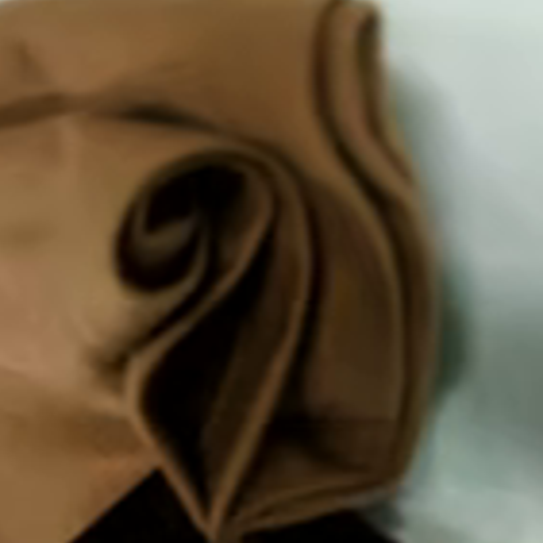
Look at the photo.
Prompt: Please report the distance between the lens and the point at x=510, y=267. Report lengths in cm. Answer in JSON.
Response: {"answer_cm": 13.2}

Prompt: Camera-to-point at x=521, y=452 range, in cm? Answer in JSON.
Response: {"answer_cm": 14.8}

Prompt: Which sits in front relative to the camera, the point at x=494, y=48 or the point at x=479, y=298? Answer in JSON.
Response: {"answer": "point at x=494, y=48"}

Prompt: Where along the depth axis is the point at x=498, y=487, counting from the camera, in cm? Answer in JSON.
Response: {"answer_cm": 15.4}

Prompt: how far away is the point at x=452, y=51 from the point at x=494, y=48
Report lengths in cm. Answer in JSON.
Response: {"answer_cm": 0.6}

